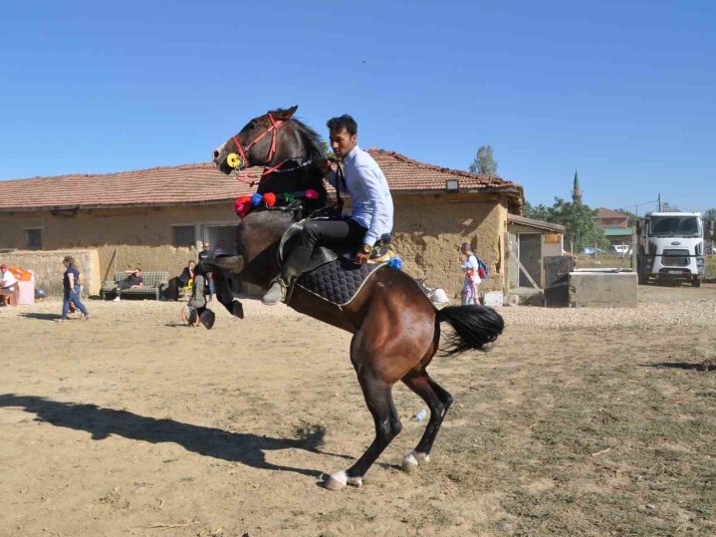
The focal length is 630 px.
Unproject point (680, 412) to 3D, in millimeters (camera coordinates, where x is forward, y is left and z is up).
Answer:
(6594, -3265, -1465)

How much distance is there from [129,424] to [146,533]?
256 cm

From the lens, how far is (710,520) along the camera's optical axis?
13.6 ft

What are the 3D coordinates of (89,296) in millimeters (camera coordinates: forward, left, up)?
(21214, 9240, -957)

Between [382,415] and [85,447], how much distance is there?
2.71 meters

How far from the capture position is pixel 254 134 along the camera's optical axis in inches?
211

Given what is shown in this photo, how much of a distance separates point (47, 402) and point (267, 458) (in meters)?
3.21

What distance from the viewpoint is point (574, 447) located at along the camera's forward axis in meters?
5.56

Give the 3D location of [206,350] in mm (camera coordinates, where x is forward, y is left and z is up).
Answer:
(10843, 2634, -1419)

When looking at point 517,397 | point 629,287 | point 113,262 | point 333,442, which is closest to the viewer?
point 333,442

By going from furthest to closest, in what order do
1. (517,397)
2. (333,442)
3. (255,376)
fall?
(255,376) → (517,397) → (333,442)

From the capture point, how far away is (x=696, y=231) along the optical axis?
26.6 meters

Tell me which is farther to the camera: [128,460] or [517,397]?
[517,397]

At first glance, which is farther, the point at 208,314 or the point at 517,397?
the point at 517,397

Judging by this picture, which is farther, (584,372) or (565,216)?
(565,216)

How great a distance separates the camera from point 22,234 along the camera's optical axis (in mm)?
22876

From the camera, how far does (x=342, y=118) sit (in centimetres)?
514

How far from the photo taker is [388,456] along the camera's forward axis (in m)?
5.53

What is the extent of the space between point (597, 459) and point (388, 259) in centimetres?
235

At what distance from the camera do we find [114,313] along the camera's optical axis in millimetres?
16743

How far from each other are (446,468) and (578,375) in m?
4.02

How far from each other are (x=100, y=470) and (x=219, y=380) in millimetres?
3514

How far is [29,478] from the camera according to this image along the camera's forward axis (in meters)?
4.70
